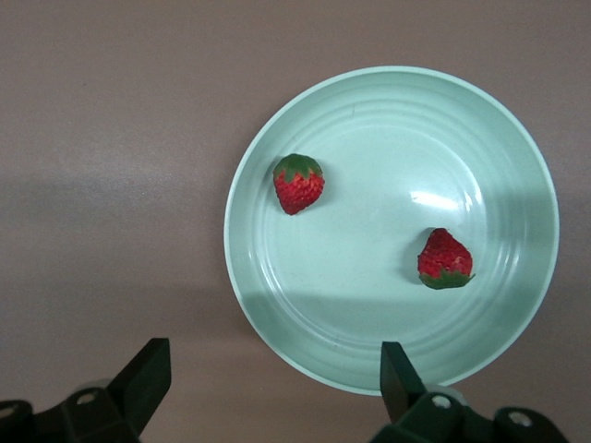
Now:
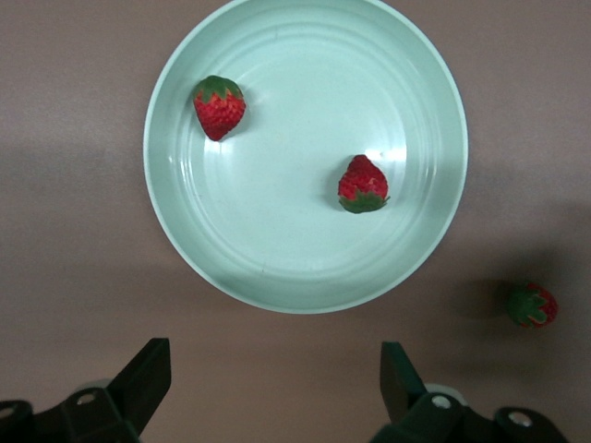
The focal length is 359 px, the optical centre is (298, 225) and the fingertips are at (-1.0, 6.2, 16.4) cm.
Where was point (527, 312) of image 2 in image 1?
out of view
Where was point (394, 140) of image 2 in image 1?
[474, 212]
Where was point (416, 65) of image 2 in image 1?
[497, 136]
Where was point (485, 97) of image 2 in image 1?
[570, 165]
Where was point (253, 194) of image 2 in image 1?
[327, 267]
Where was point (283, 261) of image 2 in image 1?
[356, 335]
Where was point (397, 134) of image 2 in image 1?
[477, 206]
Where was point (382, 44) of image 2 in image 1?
[461, 118]
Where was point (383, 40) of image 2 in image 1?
[462, 114]
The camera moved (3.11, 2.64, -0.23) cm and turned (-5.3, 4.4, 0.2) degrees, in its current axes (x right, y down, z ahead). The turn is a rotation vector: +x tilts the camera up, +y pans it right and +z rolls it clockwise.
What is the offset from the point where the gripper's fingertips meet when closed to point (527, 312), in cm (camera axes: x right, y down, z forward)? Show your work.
Match in image 1: out of view, so can't triangulate
Estimated depth ~ 24.7 cm
Right of the camera ~ 15.9 cm
Down from the camera ~ 6.1 cm
From the fingertips = (right, down, depth) - fingertips = (15.9, 6.1, 24.7) - (-1.0, 6.2, 16.4) = (16.9, -0.1, 8.3) cm
Would the fingertips close on that exact spot? no
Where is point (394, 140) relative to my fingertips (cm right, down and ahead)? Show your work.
Match in image 1: (474, 212)
Lens distortion: small
Corrected for the turn = (474, 212) rotated by (5.3, -4.4, -0.2) degrees = (442, 179)
Parallax in x = 442 - 394 = 48 px
Pixels from centre = 442 - 298 = 144 px
Depth = (focal length * move right - pixels from centre * move ahead) / parallax = (359 * 3.11 - 144 * (-0.23)) / 48 = (1116.49 - (-33.12)) / 48 = 1149.61 / 48 = 24.0 cm
Right of the camera = (x - centre x) * depth / focal length = (394 - 298) * 24.0 / 359 = 6.4 cm
Down from the camera = (y - centre y) * depth / focal length = (140 - 225) * 24.0 / 359 = -5.7 cm
From the fingertips = (right, down, depth) - fingertips = (6.4, -5.7, 24.0) - (-1.0, 6.2, 16.4) = (7.4, -11.9, 7.6) cm
Would the fingertips close on that exact spot? no
